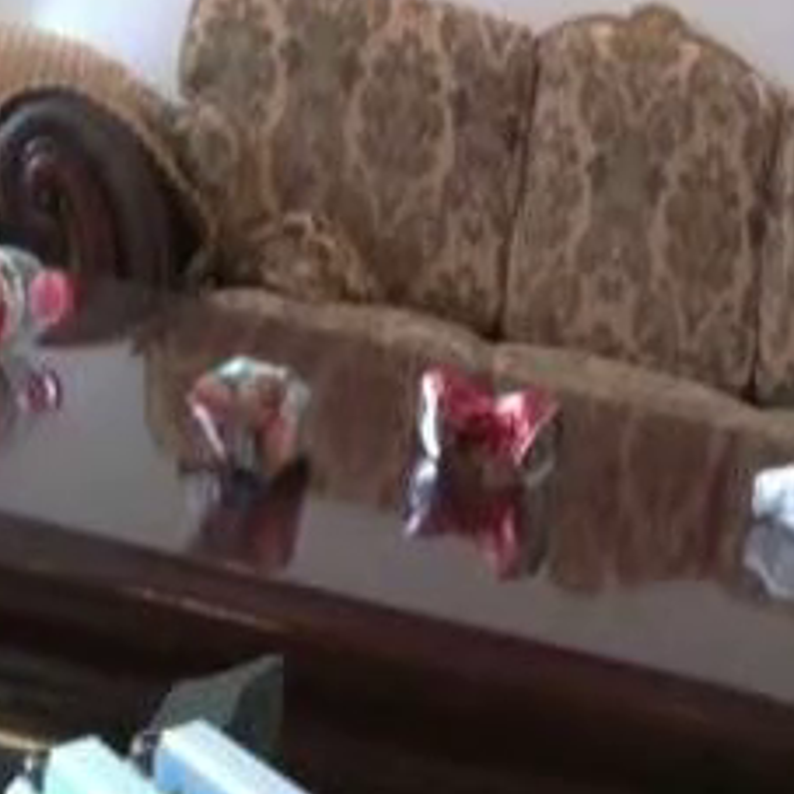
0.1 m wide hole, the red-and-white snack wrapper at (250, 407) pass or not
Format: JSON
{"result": true}

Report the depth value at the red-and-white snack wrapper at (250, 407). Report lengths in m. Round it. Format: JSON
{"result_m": 0.71}

